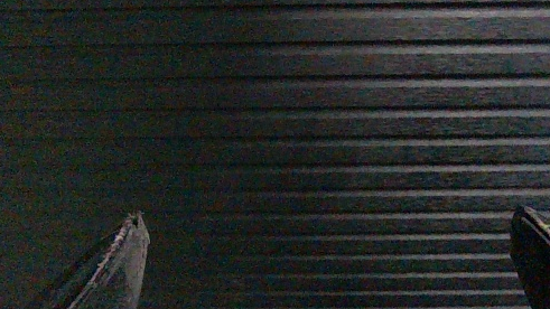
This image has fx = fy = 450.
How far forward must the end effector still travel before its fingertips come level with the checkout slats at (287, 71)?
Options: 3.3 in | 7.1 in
7.1 in
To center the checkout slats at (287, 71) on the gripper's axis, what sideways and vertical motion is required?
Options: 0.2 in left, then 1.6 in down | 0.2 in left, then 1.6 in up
0.2 in left, then 1.6 in down
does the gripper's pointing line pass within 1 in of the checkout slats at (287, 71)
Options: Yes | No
No
